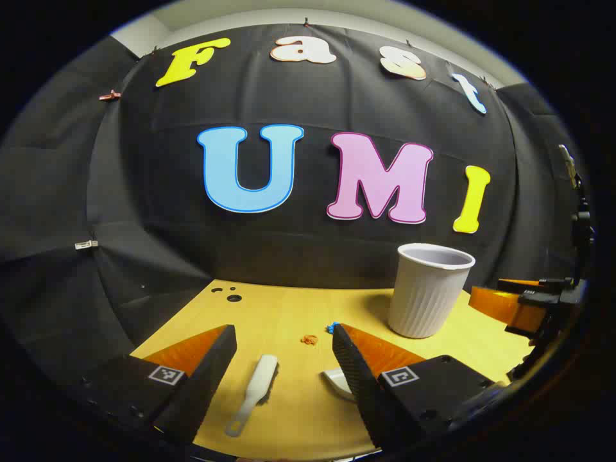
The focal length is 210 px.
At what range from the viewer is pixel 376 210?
0.657 meters

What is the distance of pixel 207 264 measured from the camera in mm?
692

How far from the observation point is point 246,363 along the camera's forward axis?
0.349m

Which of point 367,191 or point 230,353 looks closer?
point 230,353

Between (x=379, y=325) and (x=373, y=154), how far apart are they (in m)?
0.593

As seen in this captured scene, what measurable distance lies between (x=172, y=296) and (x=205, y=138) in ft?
2.330

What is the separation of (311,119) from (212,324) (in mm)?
764

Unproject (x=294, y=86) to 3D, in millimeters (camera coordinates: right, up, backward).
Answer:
(-23, 549, -528)

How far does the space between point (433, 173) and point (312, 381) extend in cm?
77.4

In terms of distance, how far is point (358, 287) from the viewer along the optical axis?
2.478 ft

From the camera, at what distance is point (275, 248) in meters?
0.688

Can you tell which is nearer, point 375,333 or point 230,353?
point 230,353

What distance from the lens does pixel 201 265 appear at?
693mm

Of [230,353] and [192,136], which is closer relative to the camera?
[230,353]

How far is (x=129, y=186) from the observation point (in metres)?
0.564

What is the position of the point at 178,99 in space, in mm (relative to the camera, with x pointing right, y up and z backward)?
(-457, 572, -495)

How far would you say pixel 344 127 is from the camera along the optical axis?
22.79 inches
